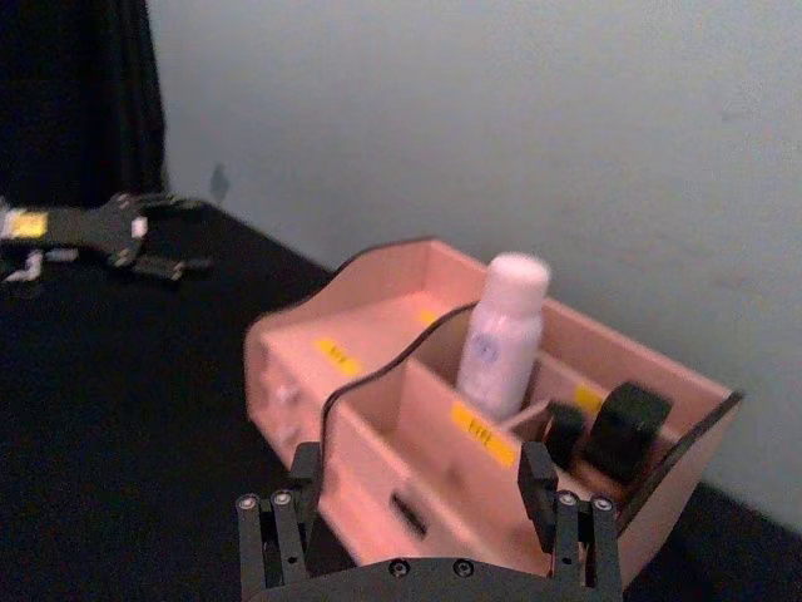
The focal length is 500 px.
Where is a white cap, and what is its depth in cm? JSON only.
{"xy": [516, 282], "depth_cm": 27.3}
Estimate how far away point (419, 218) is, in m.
0.570
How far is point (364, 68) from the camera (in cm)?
56.7
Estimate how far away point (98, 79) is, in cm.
88.6
